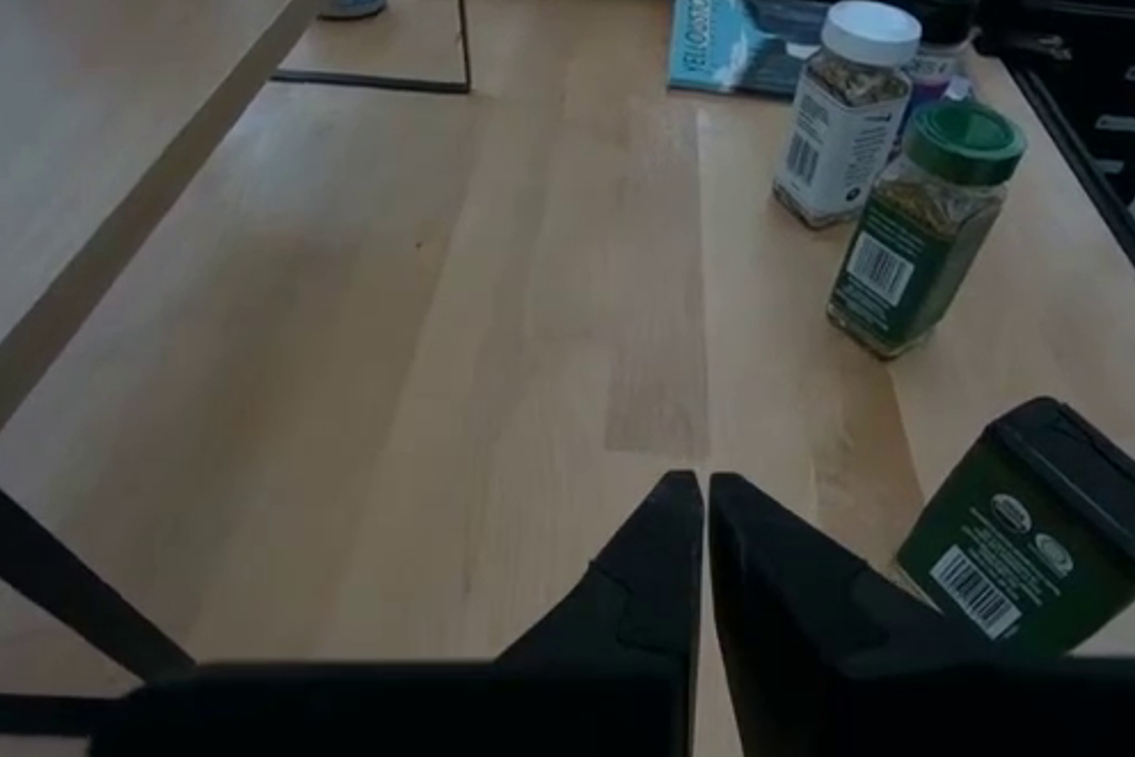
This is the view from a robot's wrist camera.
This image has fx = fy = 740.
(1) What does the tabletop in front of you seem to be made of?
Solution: Light-coloured wood
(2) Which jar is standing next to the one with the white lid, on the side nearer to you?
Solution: The jar with the green lid is next to the white-lidded jar, on the nearer side.
(3) open gripper how much for the green-lidded oregano jar @ (925, 222)? A rough figure will do.
Solution: 5 cm
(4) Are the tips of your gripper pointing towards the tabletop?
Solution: Yes, the gripper tips are pointing towards the tabletop.
(5) The green-lidded oregano jar @ (925, 222) — real length? A rough figure will do.
Solution: 11 cm
